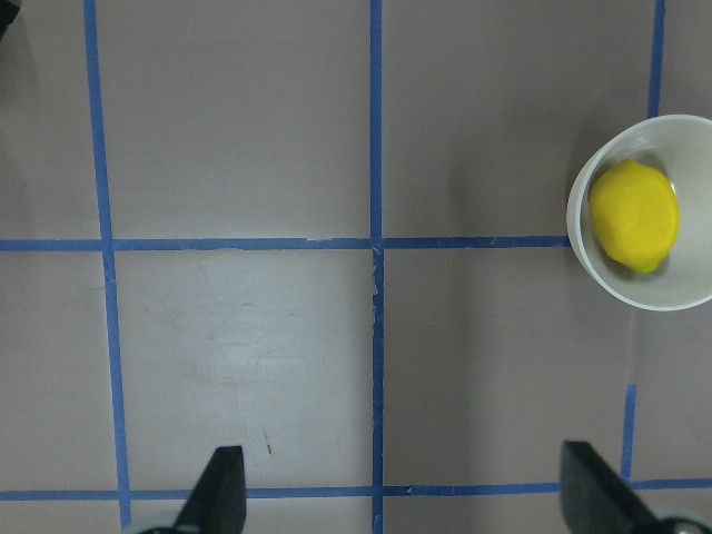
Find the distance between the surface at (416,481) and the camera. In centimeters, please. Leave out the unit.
49.3

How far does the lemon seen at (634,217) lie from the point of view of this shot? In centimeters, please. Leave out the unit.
40.9

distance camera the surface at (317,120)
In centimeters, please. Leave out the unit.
44.4

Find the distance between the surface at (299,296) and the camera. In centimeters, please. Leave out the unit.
46.6

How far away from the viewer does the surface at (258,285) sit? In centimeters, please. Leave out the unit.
46.3

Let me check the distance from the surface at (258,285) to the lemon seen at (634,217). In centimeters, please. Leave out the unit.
31.8

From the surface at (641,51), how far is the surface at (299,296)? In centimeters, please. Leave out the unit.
36.6

